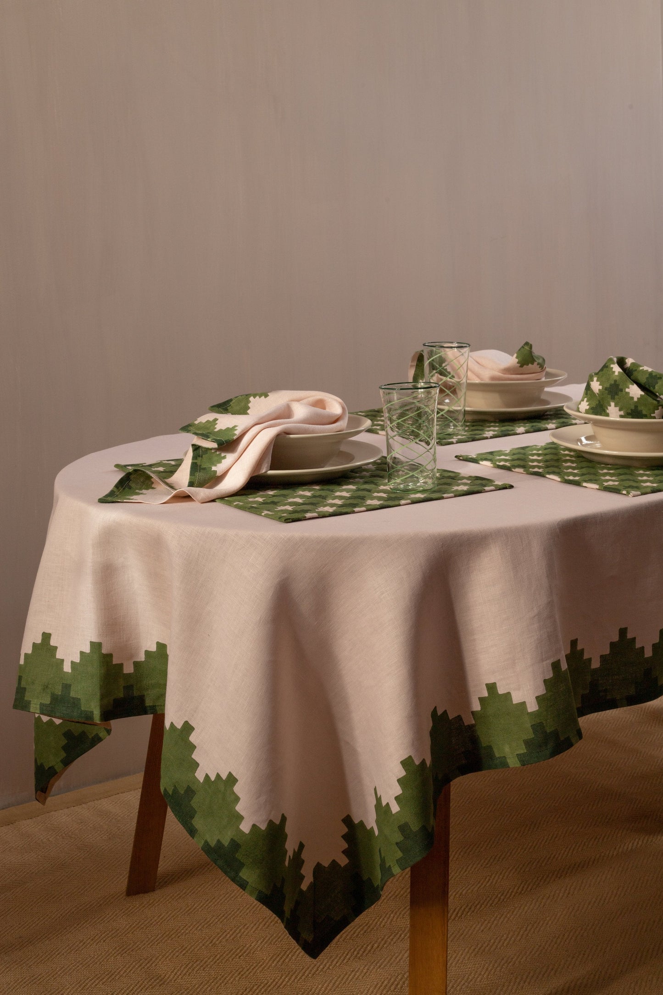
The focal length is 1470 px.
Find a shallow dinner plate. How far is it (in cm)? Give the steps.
Position in the image: (329, 469)
Edges: (252, 481), (381, 451)
Size in the image = √((381 − 252)² + (481 − 451)²) = 132 px
Real size ≈ 16.4 cm
Distance from the camera = focal length × real size / size in the image = 1470 × 16.4 / 132 = 182.6 cm
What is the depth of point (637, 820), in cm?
242.4
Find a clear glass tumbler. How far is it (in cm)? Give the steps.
Position in the image: (410, 434)
Edges: (409, 381), (413, 489)
Size in the image = √((413 − 409)² + (489 − 381)²) = 108 px
Real size ≈ 12.7 cm
Distance from the camera = focal length × real size / size in the image = 1470 × 12.7 / 108 = 172.9 cm
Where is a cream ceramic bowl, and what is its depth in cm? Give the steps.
Position in the image: (509, 391)
Edges: (465, 400), (565, 379)
Size in the image = √((565 − 465)² + (400 − 379)²) = 102 px
Real size ≈ 14.9 cm
Distance from the camera = focal length × real size / size in the image = 1470 × 14.9 / 102 = 214.7 cm
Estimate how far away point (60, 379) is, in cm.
259.0
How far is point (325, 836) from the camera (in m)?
1.580
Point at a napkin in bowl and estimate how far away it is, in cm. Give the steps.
Position in the image: (231, 446)
Edges: (99, 500), (334, 396)
Size in the image = √((334 − 99)² + (500 − 396)²) = 257 px
Real size ≈ 30.4 cm
Distance from the camera = focal length × real size / size in the image = 1470 × 30.4 / 257 = 173.9 cm
